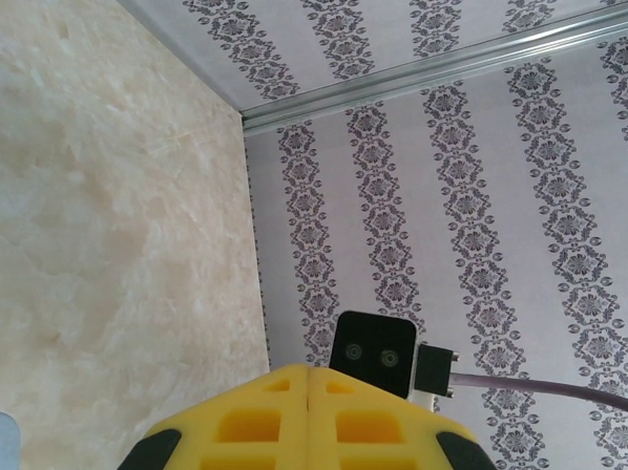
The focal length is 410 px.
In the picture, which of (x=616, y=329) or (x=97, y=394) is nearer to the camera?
(x=97, y=394)

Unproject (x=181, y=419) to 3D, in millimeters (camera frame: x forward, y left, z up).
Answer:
(67, 22, -30)

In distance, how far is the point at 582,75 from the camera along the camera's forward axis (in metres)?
0.65

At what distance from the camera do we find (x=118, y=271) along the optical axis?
360 mm

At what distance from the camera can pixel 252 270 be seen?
0.64m

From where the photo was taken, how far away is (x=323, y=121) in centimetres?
76.0

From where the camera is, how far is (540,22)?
63.8 cm

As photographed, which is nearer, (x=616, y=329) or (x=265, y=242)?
(x=616, y=329)

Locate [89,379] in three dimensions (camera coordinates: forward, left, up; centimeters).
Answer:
(30.8, 17.1, -11.0)

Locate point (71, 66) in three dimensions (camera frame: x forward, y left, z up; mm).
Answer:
(349, 209, 146)

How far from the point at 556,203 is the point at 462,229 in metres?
0.14

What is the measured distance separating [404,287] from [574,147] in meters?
0.34

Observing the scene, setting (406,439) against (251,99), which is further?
(251,99)

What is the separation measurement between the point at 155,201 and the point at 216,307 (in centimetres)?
15.7

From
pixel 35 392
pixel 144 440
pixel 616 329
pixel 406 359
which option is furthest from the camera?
pixel 616 329

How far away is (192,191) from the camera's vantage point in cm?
51.1

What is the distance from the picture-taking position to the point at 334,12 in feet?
1.84

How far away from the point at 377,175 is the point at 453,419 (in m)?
0.41

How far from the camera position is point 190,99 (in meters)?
0.55

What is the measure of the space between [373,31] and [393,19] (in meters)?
0.03

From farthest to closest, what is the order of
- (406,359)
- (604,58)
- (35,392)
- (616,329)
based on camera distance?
(604,58), (616,329), (35,392), (406,359)

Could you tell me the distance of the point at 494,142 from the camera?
67.1cm

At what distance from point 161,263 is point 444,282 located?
43.9 cm
